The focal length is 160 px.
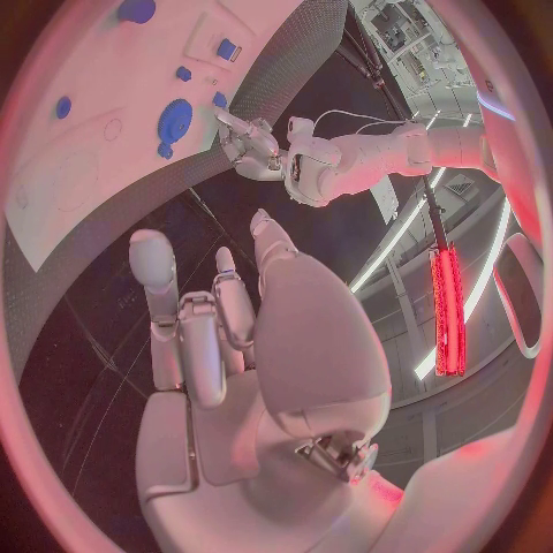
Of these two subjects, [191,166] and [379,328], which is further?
[379,328]

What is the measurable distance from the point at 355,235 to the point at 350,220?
106 millimetres

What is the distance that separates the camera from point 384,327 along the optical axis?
2.268 metres

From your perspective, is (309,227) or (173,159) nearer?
(173,159)

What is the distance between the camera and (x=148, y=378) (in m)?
0.499

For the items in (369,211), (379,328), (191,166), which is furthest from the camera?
(379,328)

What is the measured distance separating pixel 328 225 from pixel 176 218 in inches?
38.69

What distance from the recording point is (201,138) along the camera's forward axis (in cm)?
26.3

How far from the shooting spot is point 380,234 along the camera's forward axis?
105.1 cm

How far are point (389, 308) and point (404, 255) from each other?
0.932 meters

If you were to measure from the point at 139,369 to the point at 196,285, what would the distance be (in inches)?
17.15

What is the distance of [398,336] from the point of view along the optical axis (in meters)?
2.096

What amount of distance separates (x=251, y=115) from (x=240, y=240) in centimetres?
72.3

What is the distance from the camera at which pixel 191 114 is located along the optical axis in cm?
17.4

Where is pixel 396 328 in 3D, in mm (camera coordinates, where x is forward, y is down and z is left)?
(2101, 725, -2149)

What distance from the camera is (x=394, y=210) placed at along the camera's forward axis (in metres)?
0.983

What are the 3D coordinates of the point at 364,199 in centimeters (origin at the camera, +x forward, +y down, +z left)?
(95.1, -44.0, -66.8)

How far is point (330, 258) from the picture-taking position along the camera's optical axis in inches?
44.34

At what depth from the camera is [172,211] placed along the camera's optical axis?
76.7 cm

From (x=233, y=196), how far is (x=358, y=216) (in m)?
0.886

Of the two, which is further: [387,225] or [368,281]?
[368,281]

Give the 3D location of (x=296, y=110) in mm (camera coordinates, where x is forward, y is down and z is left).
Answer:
(600, -662, -124)

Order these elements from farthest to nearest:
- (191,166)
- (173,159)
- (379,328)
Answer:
(379,328) → (191,166) → (173,159)
